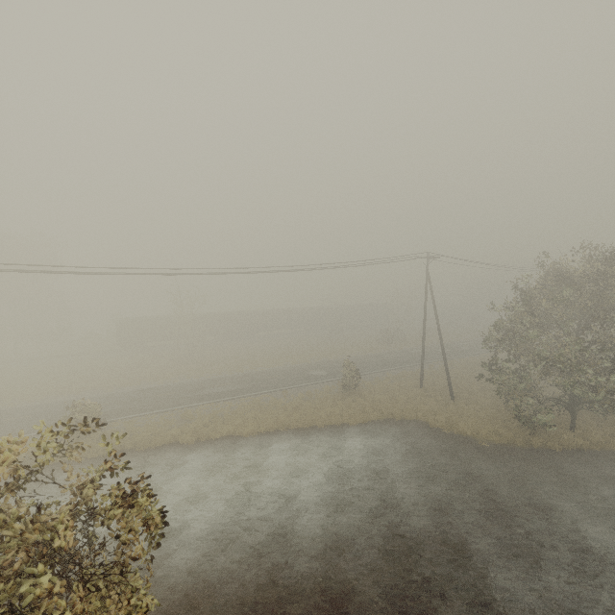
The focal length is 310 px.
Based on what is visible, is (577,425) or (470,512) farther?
(577,425)

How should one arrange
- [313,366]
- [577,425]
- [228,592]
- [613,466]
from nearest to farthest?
[228,592] < [613,466] < [577,425] < [313,366]

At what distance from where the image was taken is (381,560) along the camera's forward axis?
1102 centimetres

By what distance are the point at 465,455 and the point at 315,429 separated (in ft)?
30.3

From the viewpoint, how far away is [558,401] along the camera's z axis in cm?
2025

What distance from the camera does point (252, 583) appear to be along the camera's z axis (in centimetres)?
1028

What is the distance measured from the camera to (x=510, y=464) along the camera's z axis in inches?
653

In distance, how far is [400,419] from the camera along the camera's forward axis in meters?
22.3

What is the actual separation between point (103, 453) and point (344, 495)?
14.7 meters

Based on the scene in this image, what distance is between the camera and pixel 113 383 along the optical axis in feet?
102

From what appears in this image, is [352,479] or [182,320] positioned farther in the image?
[182,320]

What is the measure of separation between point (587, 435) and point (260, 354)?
34.3 meters

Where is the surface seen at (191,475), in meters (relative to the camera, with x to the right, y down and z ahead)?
(-6.25, 9.06, 16.61)

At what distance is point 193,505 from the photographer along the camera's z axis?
14242mm

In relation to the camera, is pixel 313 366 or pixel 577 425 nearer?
pixel 577 425

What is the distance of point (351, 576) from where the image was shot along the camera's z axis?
1046 centimetres

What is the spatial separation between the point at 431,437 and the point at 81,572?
18939 mm

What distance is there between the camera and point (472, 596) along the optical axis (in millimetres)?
9703

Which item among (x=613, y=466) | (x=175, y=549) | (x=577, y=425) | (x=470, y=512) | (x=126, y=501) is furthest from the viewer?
(x=577, y=425)

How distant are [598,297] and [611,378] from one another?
4235 mm

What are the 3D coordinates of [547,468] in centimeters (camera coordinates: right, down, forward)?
(1260, 846, 1616)
